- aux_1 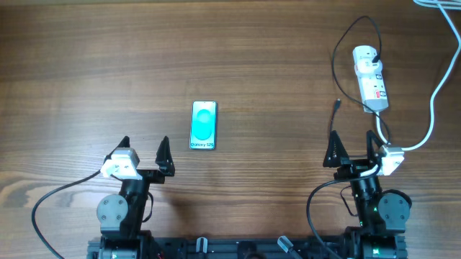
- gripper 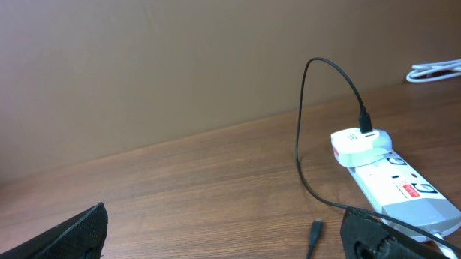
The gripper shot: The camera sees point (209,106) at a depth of 63 cm.
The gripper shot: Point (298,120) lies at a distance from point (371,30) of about 24 cm.
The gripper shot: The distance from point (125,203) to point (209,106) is 30 cm.
